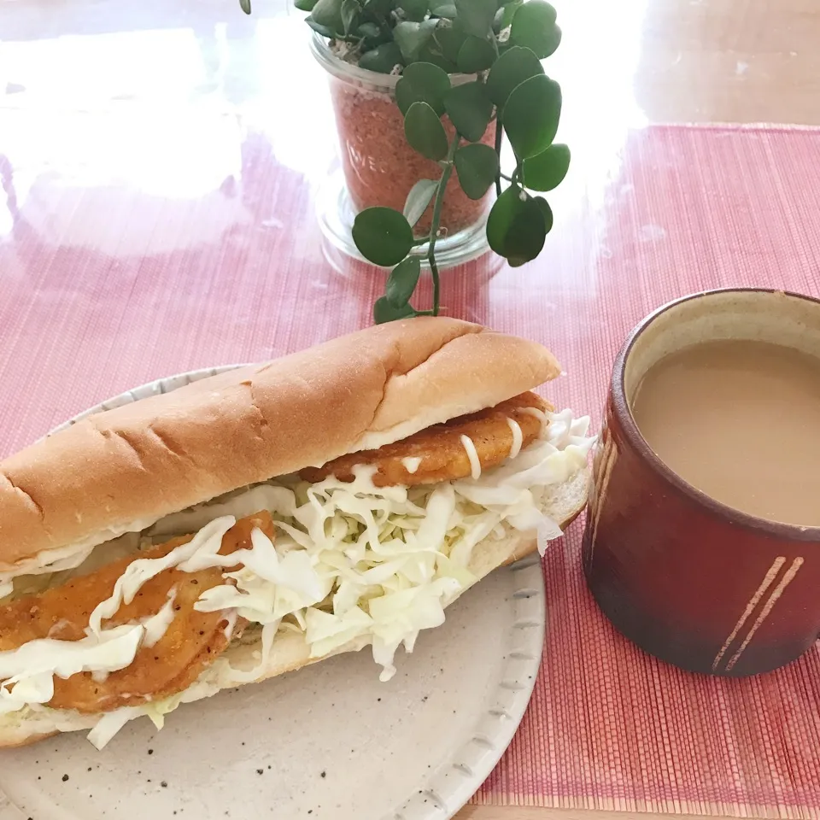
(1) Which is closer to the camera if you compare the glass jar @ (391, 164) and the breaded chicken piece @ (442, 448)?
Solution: the breaded chicken piece
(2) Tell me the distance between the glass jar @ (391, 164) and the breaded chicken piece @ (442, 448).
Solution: 0.136 meters
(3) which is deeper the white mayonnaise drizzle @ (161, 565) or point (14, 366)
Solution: point (14, 366)
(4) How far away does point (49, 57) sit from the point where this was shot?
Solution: 0.639 meters
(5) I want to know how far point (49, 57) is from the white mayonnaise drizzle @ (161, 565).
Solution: 0.369 meters
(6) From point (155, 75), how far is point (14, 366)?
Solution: 0.220 meters
